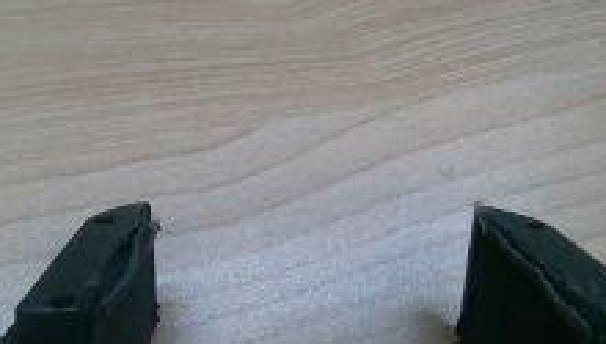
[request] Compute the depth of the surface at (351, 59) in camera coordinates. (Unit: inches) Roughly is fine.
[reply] 6 in
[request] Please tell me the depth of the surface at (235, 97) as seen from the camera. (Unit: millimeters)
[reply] 135 mm
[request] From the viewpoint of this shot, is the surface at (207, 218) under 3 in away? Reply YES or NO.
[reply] NO
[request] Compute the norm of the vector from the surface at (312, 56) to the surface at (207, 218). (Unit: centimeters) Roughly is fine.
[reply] 5 cm
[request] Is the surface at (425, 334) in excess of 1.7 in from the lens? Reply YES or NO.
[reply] YES
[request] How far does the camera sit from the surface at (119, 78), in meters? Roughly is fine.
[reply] 0.14 m
